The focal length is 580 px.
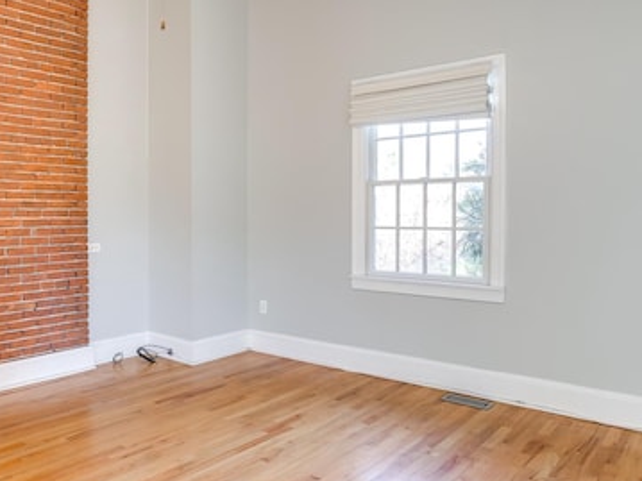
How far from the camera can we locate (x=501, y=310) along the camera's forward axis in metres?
3.90

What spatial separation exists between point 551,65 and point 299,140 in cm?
188

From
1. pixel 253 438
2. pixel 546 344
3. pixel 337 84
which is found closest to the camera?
pixel 253 438

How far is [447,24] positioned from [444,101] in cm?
53

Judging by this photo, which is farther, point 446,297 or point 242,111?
point 242,111

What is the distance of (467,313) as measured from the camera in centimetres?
402

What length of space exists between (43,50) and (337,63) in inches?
85.6

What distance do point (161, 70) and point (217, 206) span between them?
1204 mm

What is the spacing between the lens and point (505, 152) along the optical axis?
12.5 ft

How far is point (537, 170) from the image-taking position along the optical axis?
3.72m

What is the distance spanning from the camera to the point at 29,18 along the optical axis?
3684 millimetres

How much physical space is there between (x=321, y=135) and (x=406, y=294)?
4.53 ft

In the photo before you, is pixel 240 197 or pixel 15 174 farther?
pixel 240 197

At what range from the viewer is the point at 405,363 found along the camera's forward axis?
14.0 feet

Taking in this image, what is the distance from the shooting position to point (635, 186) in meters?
3.47

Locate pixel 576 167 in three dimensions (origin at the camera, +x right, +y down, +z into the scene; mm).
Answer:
(1472, -443, 3610)

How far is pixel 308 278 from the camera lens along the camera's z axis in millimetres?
4707

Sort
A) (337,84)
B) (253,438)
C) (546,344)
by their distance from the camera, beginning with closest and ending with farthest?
1. (253,438)
2. (546,344)
3. (337,84)

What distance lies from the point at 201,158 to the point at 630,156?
286 centimetres

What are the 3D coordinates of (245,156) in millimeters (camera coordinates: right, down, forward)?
(-655, -726, 4891)

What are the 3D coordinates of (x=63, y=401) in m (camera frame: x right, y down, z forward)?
(-1.64, 1.02, 3.59)

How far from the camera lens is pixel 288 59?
15.3ft
